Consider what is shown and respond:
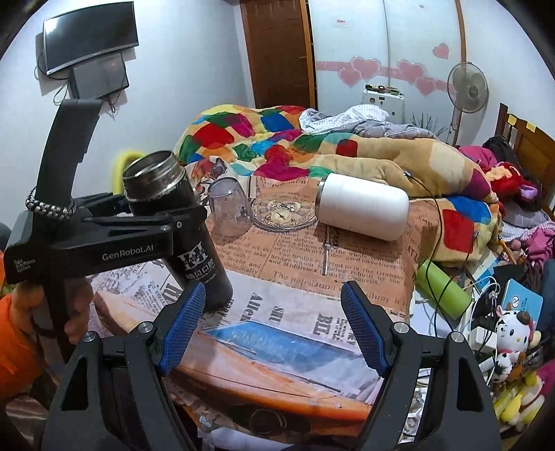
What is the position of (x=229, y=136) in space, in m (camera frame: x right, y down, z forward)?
(-0.168, -0.379, 0.804)

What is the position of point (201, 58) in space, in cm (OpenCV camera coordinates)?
(-69.3, -169.9, 154.1)

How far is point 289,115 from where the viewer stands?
3.200 ft

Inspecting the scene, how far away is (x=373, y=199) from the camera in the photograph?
27.1 cm

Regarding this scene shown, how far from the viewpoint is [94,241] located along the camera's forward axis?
0.087 metres

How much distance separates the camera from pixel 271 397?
0.184 m

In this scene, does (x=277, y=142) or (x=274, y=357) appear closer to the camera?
(x=274, y=357)

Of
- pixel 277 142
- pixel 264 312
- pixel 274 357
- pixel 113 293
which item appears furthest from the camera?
pixel 277 142

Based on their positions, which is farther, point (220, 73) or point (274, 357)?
point (220, 73)

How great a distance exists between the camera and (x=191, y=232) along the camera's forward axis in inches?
7.32

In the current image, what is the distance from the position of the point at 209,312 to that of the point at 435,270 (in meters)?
0.467

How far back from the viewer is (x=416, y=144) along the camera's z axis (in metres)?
0.498

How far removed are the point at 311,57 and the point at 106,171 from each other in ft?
6.269

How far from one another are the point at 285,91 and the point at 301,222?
2.654m

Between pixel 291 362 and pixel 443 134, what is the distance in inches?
85.58

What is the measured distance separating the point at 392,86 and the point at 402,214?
76.26 inches

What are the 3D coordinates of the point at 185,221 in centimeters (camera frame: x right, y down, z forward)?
(-6.8, -0.6, 16.3)

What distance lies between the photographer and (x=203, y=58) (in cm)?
156.3

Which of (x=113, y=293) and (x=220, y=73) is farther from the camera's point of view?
(x=220, y=73)

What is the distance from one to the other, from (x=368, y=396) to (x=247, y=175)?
2.133ft

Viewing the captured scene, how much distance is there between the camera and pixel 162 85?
1.265 metres

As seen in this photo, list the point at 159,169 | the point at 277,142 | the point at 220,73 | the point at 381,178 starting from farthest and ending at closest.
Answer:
1. the point at 220,73
2. the point at 277,142
3. the point at 381,178
4. the point at 159,169

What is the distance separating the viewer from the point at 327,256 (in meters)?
0.309
